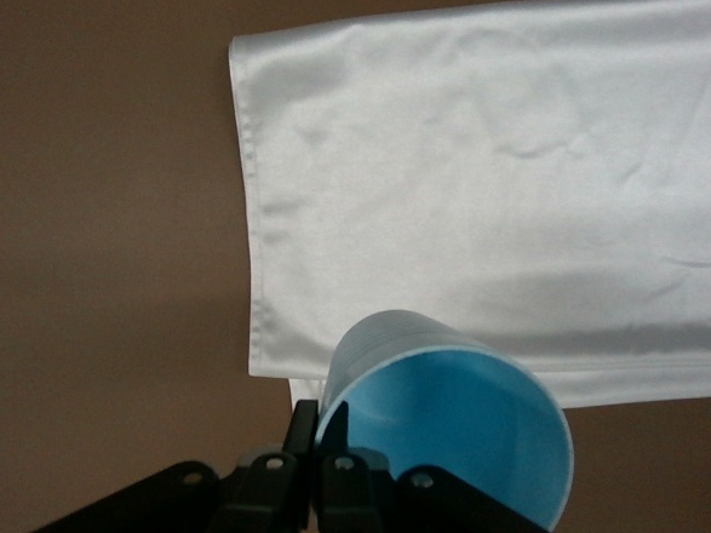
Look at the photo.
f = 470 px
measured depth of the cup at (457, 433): 0.198 m.
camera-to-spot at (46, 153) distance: 0.429 m.
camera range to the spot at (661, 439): 0.435 m.
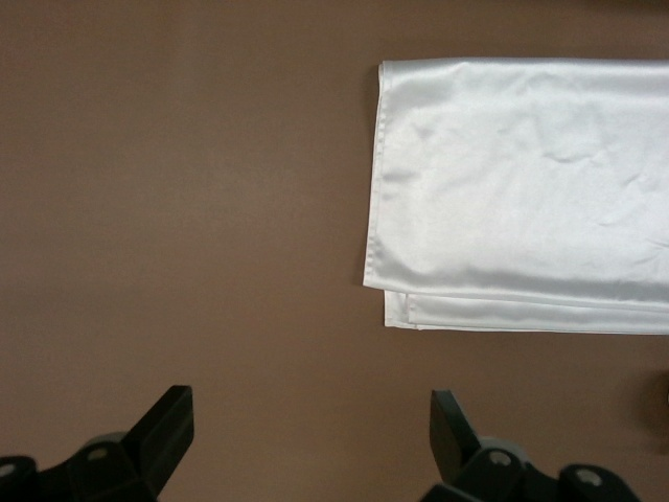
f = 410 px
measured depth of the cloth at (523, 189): 0.542 m.
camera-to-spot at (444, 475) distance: 0.126 m.
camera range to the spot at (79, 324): 0.599 m.
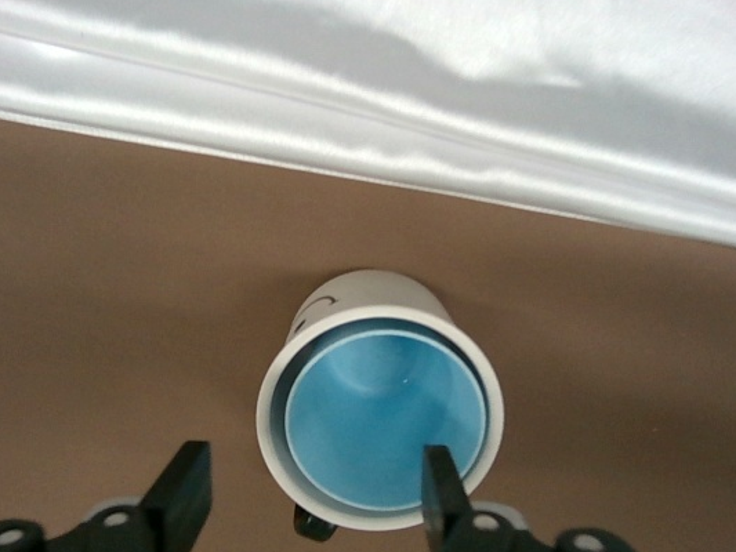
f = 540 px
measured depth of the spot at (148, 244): 0.268 m.
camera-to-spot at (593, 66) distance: 0.249 m.
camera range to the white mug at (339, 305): 0.200 m.
